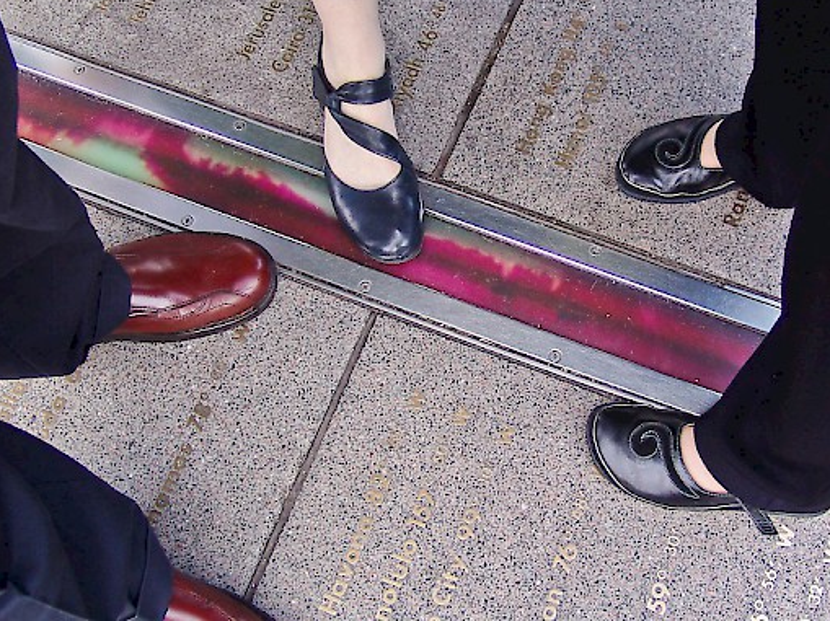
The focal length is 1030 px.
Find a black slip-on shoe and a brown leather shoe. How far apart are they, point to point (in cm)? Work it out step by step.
Black slip-on shoe: at (385, 204), depth ≈ 109.6 cm
Brown leather shoe: at (193, 284), depth ≈ 103.8 cm
Offset across the image ≈ 20.7 cm
Depth offset = 109.6 − 103.8 = 5.8 cm
Straight-line distance = √(offset across the image² + depth offset²) = √(20.7² + 5.8²) = 21.5 cm
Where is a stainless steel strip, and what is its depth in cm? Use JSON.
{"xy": [434, 194], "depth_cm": 116.0}
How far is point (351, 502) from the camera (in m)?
1.027
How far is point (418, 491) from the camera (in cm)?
103.2
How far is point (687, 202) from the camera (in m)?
1.144
